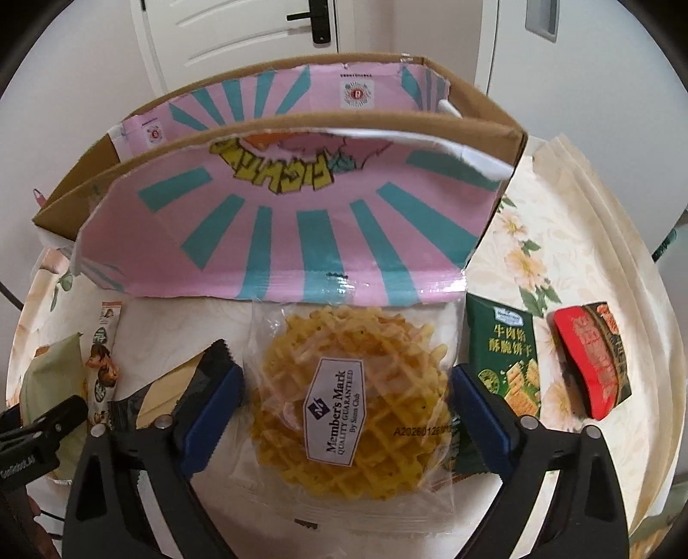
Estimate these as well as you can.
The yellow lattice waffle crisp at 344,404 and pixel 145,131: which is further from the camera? Pixel 145,131
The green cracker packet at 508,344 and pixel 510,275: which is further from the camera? Pixel 510,275
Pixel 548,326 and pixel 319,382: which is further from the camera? Pixel 548,326
